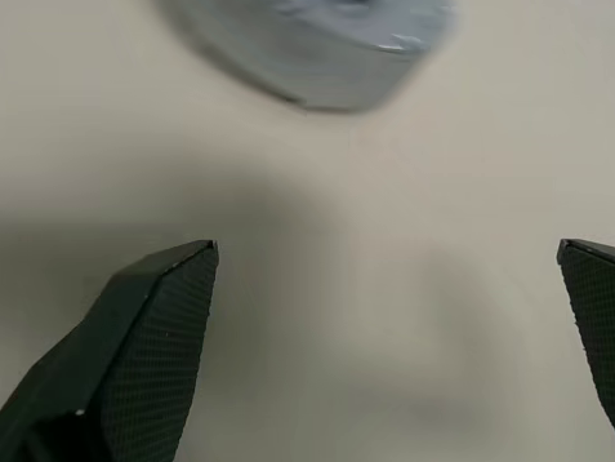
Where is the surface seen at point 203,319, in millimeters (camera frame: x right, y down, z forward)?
(-19, 16, 94)

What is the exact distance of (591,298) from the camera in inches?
3.46

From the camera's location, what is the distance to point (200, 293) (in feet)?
0.305

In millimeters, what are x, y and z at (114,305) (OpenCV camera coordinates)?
(-26, 10, 71)

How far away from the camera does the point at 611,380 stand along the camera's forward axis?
0.081 meters

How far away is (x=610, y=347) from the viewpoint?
8.1cm

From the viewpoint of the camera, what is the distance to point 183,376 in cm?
8.3

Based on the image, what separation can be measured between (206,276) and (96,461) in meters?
0.041

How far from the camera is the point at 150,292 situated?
0.073 meters

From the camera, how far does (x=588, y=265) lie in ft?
0.290

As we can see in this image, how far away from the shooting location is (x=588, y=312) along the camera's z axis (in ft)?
0.291

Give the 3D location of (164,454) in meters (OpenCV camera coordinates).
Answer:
(-0.021, 0.032, 0.076)

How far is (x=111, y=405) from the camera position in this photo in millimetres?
61
